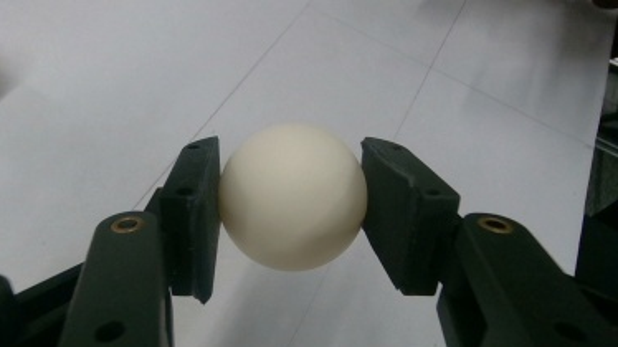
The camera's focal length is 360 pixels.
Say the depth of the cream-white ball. 0.093 m
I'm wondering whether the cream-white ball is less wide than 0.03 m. no
